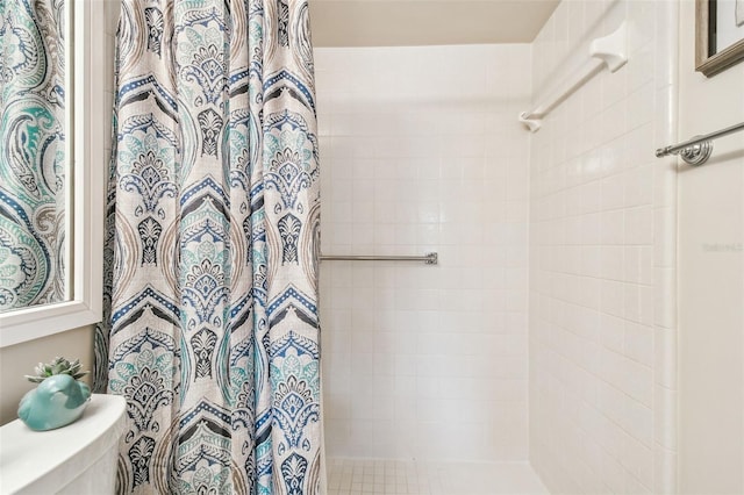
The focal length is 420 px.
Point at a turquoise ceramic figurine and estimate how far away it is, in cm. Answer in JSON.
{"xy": [55, 395], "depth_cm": 62.1}
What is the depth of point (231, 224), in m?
0.809
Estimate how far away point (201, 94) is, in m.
0.798
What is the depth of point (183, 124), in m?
0.795
